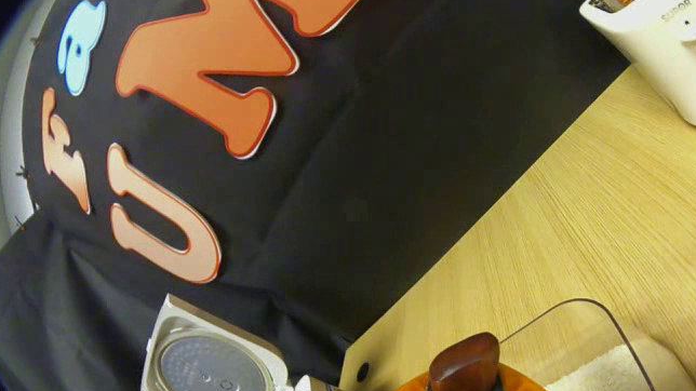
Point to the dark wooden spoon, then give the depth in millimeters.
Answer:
[466,369], 98 millimeters

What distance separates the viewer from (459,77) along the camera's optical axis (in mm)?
401

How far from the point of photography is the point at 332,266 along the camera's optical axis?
0.61m

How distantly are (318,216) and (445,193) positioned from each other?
0.20 metres

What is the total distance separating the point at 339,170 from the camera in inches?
19.46

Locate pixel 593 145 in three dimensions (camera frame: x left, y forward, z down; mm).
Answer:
(-316, 368, -84)

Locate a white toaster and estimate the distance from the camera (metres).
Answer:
(680, 41), 0.154 metres

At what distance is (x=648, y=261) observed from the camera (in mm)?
203

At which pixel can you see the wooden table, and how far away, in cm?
(631,191), 26.6 cm

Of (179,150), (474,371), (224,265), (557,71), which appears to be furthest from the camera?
(224,265)

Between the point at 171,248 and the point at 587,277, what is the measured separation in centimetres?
70.4

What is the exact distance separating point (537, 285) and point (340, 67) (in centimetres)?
37.4

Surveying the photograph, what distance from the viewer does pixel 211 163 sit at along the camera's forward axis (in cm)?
50.5

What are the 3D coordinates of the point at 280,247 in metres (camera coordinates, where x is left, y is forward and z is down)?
(0.122, 0.595, 0.099)

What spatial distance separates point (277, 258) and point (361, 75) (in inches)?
15.06

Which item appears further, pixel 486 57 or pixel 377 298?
pixel 377 298

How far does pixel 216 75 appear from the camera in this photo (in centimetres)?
42.1

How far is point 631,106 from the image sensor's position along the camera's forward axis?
33.1 cm

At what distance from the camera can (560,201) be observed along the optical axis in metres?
0.37

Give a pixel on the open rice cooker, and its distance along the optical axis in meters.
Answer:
(219, 376), 0.492 meters

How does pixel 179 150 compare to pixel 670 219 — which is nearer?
pixel 670 219
